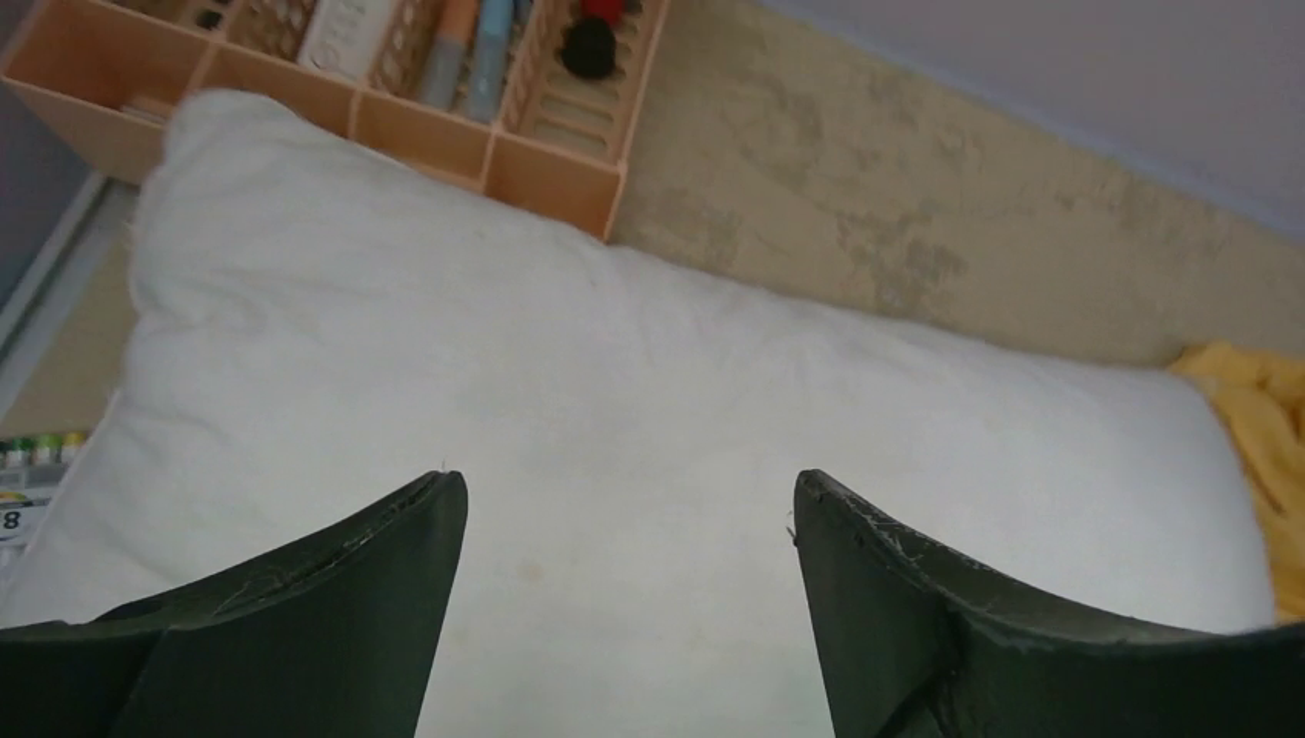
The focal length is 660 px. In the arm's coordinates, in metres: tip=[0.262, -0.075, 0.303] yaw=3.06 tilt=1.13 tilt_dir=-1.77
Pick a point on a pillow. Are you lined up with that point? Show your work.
Pillow: at (554, 349)
Spot straight below the gripper: (576, 516)
Gap right in the image: about -0.008 m
Gap up in the image: about 0.070 m
Image right, in the arm's axes = (cos(yaw), sin(yaw)) = (cos(3.06), sin(3.06)) = (-0.997, 0.082)
Image up, in the arm's axes = (-sin(yaw), cos(yaw)) = (-0.082, -0.997)
Move = gap right * image right + gap up * image up = -0.008 * (-0.997, 0.082) + 0.070 * (-0.082, -0.997) = (0.002, -0.070) m
Goal = tip + move = (0.262, -0.075) + (0.002, -0.070) = (0.264, -0.145) m
Length of the move = sqrt(0.002^2 + (-0.070)^2) = 0.070 m
Lined up (within 0.02 m)? 0.070 >= 0.02, so no
